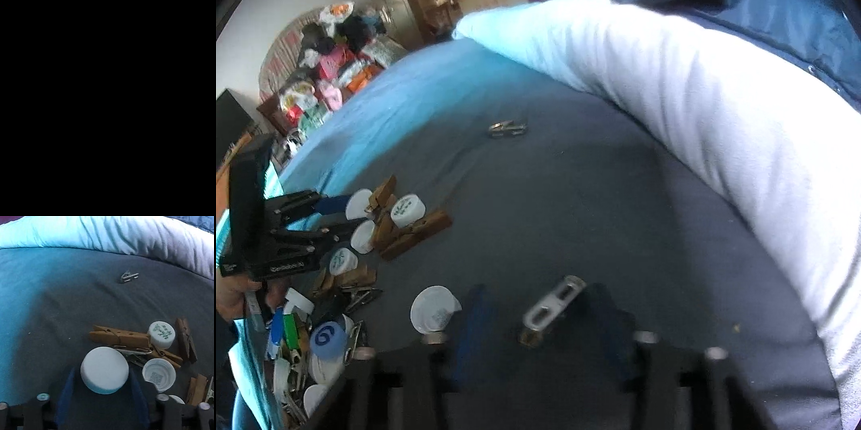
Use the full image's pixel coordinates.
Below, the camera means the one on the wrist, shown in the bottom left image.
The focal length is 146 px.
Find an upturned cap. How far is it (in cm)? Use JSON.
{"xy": [159, 374], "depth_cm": 11.4}
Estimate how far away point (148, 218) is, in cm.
22.2
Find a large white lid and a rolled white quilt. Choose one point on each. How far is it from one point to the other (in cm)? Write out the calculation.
Large white lid: at (104, 370), depth: about 10.8 cm
Rolled white quilt: at (101, 230), depth: about 26.5 cm
Offset across the image: about 25.2 cm
Depth offset = 26.5 - 10.8 = 15.7 cm
Straight-line distance = sqrt(offset across the image^2 + depth offset^2) = sqrt(25.2^2 + 15.7^2) = 29.7 cm
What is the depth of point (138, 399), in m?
0.081
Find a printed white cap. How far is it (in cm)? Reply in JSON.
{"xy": [161, 334], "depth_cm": 13.7}
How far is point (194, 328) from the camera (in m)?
0.153
